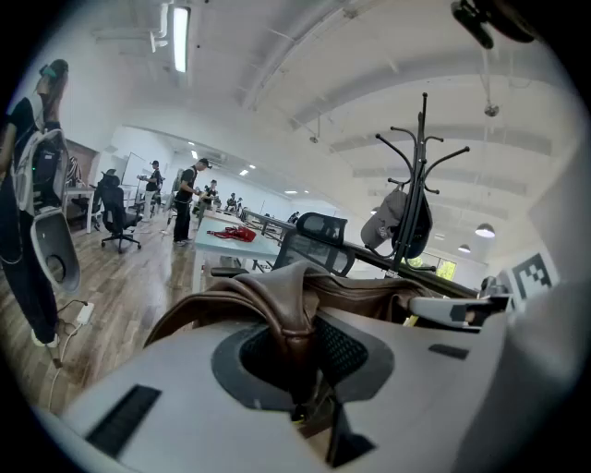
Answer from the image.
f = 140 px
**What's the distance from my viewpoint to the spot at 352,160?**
376.8 cm

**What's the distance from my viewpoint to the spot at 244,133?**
283.5 cm

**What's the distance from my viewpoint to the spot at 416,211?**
41.7 cm

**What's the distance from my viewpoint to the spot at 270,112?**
271.6 cm

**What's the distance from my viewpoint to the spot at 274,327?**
8.1 cm

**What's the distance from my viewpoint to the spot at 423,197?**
41.2 cm

